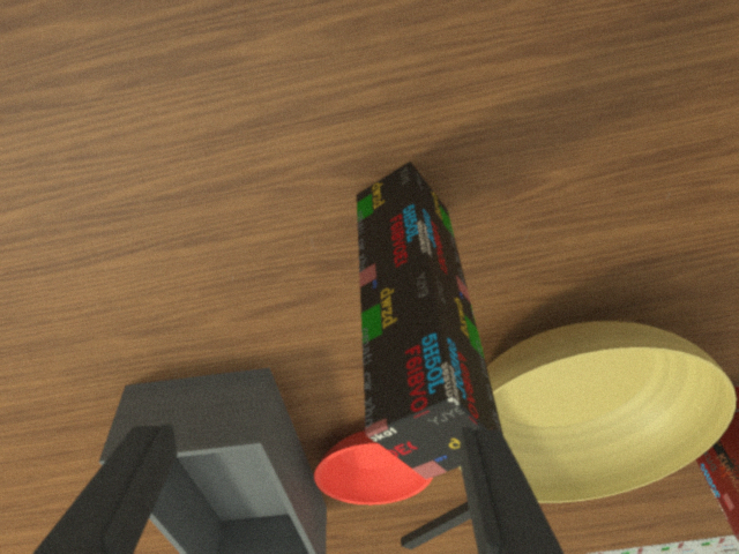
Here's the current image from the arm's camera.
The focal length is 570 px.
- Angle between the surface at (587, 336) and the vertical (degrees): 17
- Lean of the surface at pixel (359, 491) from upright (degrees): 34
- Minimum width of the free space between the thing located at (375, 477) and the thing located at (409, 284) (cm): 15.6
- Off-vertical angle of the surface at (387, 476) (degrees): 45
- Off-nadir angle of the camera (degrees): 42
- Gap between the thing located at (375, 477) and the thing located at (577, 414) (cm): 3.2
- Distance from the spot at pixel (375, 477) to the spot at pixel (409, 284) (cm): 27.7
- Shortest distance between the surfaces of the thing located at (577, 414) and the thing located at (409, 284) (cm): 8.0
